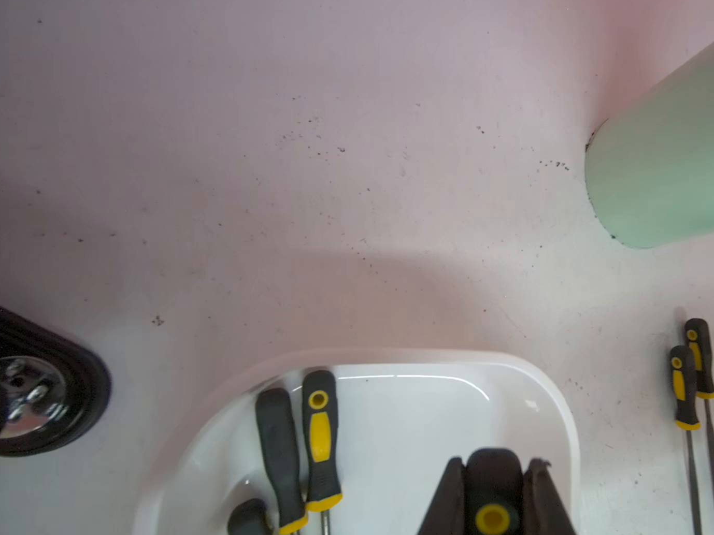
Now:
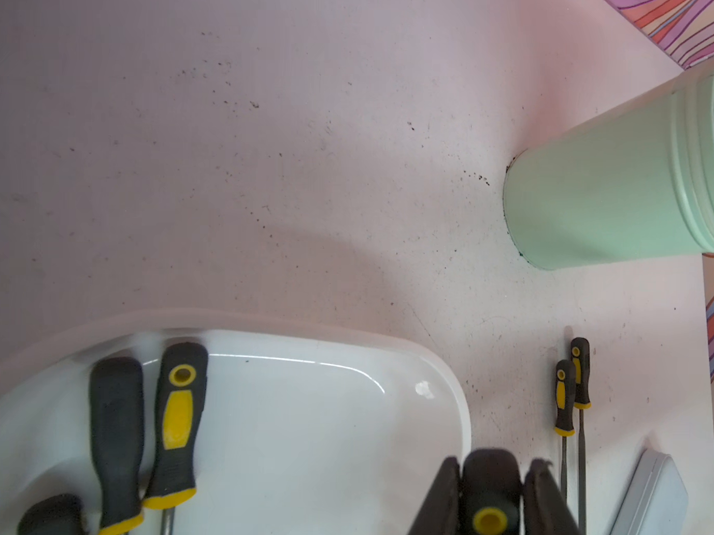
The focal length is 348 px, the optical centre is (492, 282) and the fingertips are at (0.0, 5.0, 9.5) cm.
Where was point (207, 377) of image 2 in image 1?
[337, 398]
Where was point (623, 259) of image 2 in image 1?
out of view
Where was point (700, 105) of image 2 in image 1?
out of view
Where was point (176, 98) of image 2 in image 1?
[282, 161]
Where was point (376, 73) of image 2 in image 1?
[441, 87]
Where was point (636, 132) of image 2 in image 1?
out of view
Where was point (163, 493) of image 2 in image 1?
[319, 498]
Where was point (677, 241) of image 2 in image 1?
out of view
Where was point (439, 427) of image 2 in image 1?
[544, 428]
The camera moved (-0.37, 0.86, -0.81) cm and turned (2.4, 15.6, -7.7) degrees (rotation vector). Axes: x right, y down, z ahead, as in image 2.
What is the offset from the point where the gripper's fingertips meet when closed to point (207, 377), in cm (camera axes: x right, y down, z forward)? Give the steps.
In image 1: (337, 398)
Lens distortion: small, but non-square pixels can throw off triangulation
Estimated depth: about 16.1 cm
Right of the camera: about -13.2 cm
Down from the camera: about 4.1 cm
Offset = (right, down, depth) - fingertips = (-13.2, 4.1, 16.1) - (0.0, 5.0, 9.5) = (-13.2, -0.9, 6.6) cm
Between the fingers? no
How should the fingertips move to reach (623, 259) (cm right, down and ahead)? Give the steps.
In image 1: out of view, so can't triangulate
Estimated depth: about 25.5 cm
Right of the camera = (x - centre x) * depth / focal length = (623 - 492) * 25.5 / 348 = 9.6 cm
Down from the camera = (y - centre y) * depth / focal length = (259 - 282) * 25.5 / 348 = -1.7 cm
Offset = (right, down, depth) - fingertips = (9.6, -1.7, 25.5) - (0.0, 5.0, 9.5) = (9.6, -6.7, 16.0) cm
Between the fingers? no
